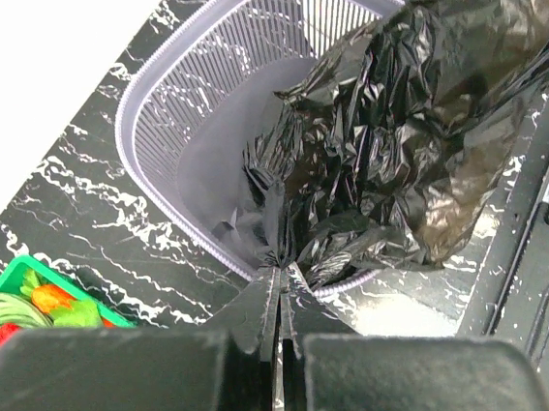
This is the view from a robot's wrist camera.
I'd like the distance from the camera to the spot at pixel (33,83). [mm]
588

I'd like the distance from the camera to the spot at pixel (90,160). [mm]
641

I'd like the distance from the camera to the spot at pixel (17,41). [mm]
543

I'd like the distance from the camera to the spot at pixel (8,163). [mm]
605

I'd like the distance from the camera to the spot at pixel (307,80). [mm]
300

I'd like the distance from the camera to the spot at pixel (376,77). [mm]
280

How far into the scene is the spot at pixel (148,33), counting from the camera in mm?
719

